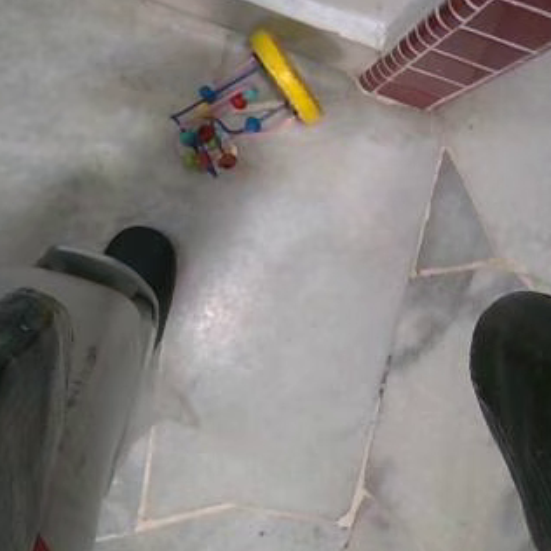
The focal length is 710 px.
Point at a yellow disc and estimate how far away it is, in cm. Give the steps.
Pixel: (264, 46)
Opposite edges: (255, 33), (316, 121)
Apparent span = √((316 - 255)² + (121 - 33)²) = 107 px
Real span ≈ 8.1 cm
Depth = focal length · real span / apparent span = 710 · 8.1 / 107 = 53.7 cm
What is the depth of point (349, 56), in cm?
55.8
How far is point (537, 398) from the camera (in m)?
0.082
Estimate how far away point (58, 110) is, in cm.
61.9
